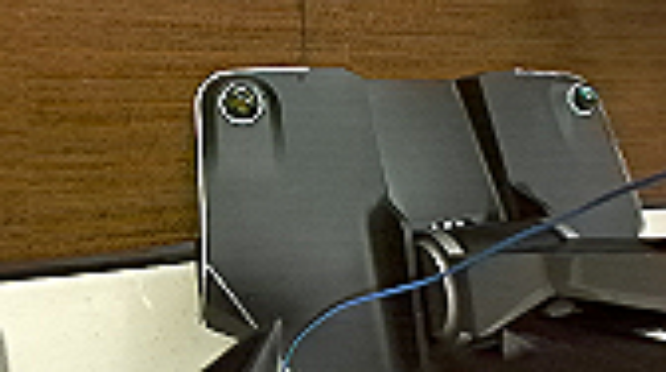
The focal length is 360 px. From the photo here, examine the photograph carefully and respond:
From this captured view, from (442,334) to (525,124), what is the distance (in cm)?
37.4

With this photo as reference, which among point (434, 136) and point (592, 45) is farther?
point (592, 45)

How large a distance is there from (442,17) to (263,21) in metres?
0.432

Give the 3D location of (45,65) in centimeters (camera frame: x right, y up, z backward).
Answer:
(-50.9, 21.5, -63.7)

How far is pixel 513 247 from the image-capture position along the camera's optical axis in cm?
33.3

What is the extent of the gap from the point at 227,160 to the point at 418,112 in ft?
0.988

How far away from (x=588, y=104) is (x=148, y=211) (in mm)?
781

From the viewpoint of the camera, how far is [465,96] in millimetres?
587

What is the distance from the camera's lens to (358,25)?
83.5 centimetres

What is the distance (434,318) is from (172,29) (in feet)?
2.363

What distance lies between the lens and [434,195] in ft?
1.692

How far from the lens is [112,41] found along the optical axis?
655mm

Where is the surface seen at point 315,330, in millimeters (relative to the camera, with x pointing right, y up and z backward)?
(-19, -159, -395)

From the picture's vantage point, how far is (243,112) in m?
0.443

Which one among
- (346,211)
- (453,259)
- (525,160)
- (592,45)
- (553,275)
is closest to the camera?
(553,275)

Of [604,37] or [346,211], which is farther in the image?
[604,37]

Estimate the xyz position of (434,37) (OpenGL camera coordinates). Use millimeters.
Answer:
(226, 332, -802)

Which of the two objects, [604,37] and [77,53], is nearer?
[77,53]

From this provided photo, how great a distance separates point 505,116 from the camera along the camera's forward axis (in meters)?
0.558

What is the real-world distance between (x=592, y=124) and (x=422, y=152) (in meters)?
0.311

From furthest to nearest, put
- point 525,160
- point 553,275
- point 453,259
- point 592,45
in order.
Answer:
point 592,45
point 525,160
point 453,259
point 553,275

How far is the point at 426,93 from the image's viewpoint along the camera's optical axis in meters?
0.580

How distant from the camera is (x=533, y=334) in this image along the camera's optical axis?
296 mm
